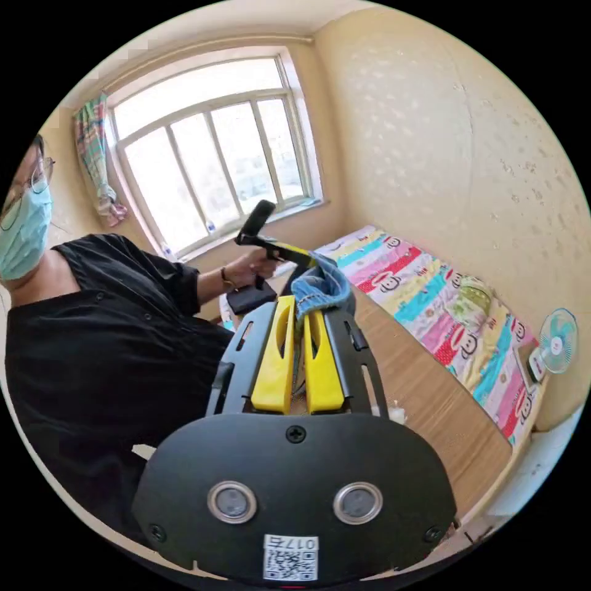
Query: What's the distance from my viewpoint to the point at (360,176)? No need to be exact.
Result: 1.5 m
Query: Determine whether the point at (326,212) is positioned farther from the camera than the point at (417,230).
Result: Yep
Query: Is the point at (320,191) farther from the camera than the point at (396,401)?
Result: Yep
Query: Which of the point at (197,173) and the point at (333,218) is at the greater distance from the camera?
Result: The point at (333,218)
